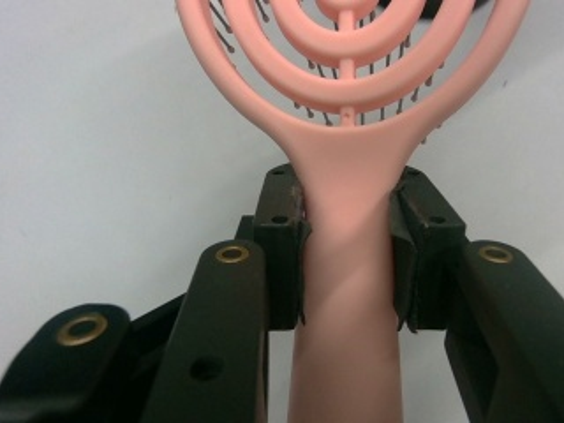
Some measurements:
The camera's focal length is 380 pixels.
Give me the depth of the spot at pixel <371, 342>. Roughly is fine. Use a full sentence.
The range from the camera to the spot at pixel <371, 342> is 9 cm.

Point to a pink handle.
<344, 185>

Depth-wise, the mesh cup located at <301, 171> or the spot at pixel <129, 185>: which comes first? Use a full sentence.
The camera can't see the mesh cup from here.

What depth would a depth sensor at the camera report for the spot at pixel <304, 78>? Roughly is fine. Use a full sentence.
The distance between the lens and the spot at pixel <304, 78> is 9 cm.

